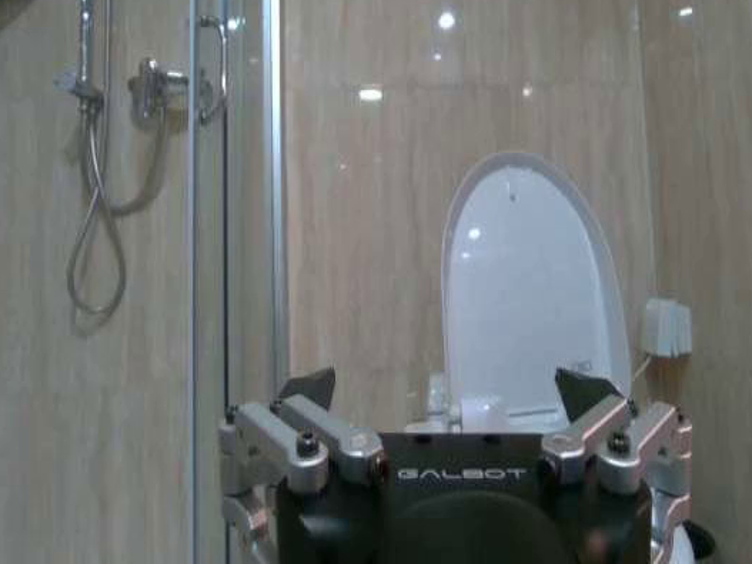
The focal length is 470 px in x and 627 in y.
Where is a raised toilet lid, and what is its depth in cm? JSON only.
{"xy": [532, 279], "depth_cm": 105.0}
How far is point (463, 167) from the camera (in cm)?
132.4
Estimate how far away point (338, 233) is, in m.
1.28
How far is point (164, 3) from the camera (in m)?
1.28
